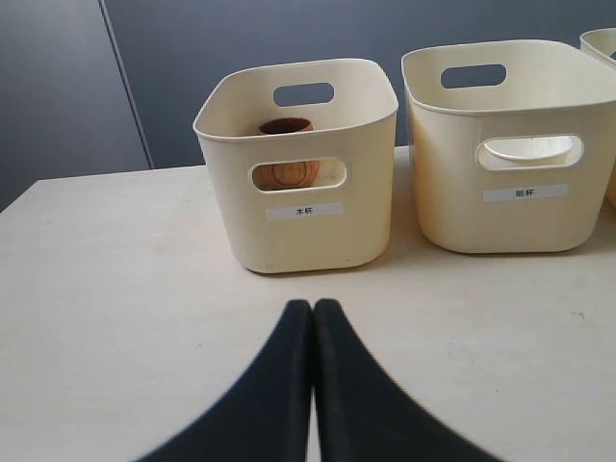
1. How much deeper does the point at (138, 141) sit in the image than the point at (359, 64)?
512 mm.
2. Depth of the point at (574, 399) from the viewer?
318 mm.
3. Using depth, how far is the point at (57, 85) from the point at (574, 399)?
1070 mm.
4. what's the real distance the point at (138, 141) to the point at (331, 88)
622 mm.
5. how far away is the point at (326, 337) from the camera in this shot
95 mm.
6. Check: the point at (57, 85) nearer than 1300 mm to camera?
Yes.
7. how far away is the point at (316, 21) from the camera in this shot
973 mm.
